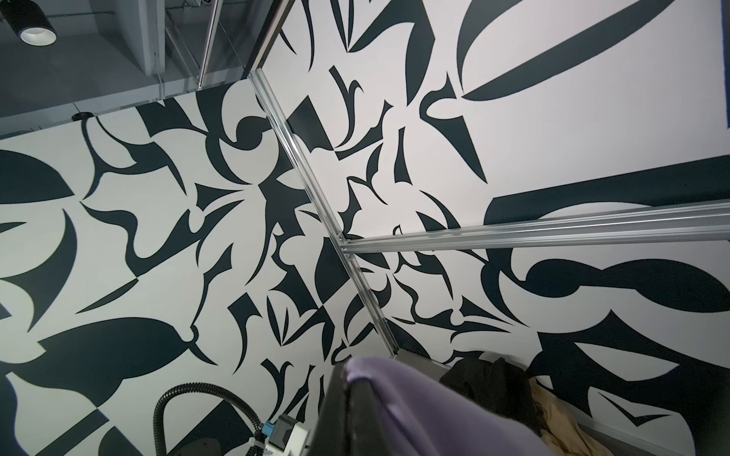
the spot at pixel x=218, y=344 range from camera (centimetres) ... 63.1
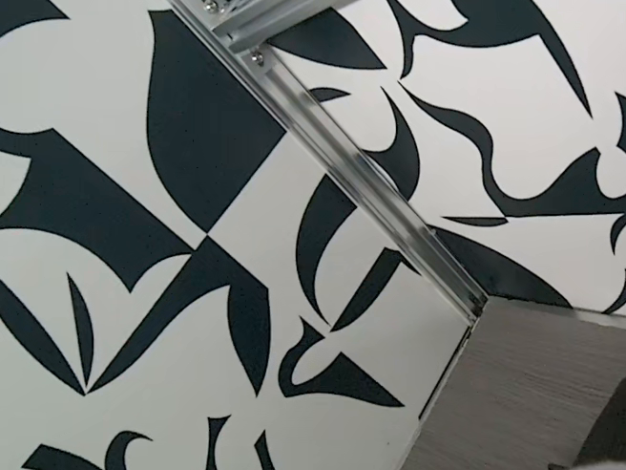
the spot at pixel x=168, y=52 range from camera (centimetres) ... 63.8
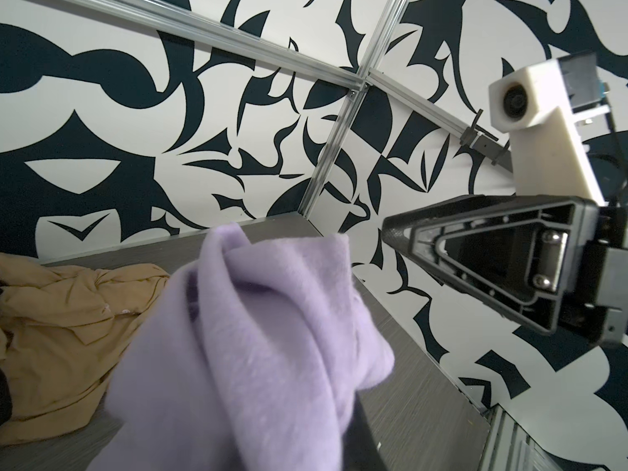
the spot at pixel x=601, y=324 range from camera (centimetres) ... 13.0
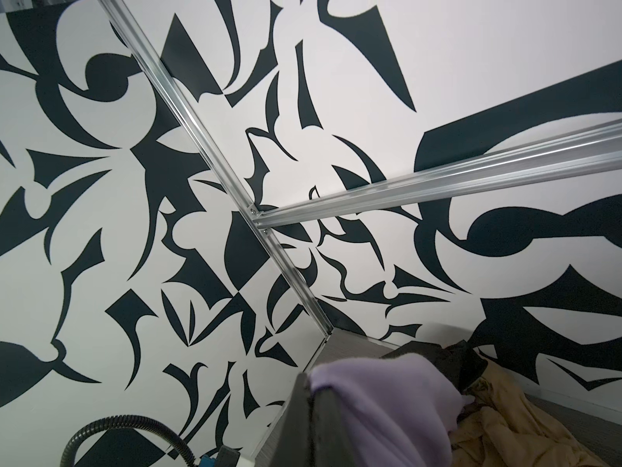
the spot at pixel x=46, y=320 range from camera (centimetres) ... 46.6
